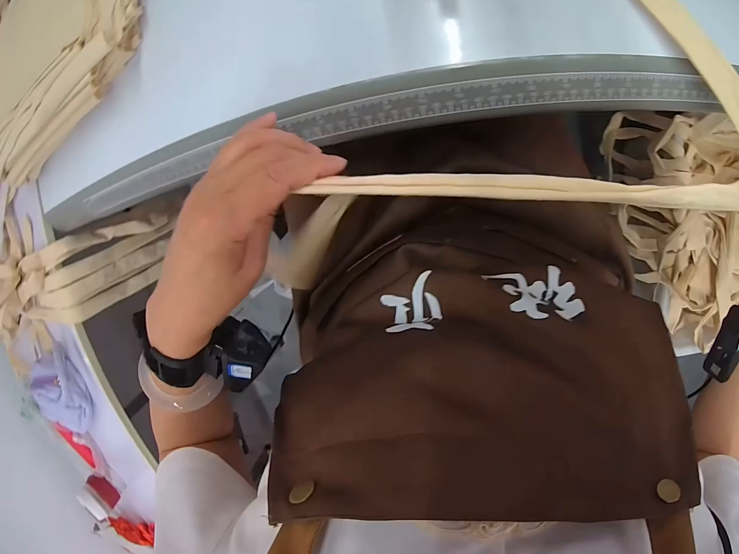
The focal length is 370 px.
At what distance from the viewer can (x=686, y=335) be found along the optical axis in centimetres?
57.2

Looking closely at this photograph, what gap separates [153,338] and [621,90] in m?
0.366

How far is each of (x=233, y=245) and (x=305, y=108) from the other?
131 mm

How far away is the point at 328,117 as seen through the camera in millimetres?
252

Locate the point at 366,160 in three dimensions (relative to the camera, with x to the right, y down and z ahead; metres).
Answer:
(-0.005, -0.124, 0.381)

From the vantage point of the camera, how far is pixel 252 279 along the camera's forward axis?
0.200 m

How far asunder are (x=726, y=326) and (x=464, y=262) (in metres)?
0.247

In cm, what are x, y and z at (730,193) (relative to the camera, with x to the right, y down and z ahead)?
(25.8, -5.9, 16.4)

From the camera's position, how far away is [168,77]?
0.257m

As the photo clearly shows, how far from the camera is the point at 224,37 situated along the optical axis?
234 millimetres

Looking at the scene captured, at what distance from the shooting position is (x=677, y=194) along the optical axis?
0.171 m

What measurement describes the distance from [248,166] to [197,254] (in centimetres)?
5.1

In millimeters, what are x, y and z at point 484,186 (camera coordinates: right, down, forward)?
(60, -47, 182)

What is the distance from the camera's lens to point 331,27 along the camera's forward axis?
0.711ft

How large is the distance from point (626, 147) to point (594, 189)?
85.9 centimetres

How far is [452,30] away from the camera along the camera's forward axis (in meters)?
0.200

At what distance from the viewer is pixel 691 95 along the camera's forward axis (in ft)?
0.573
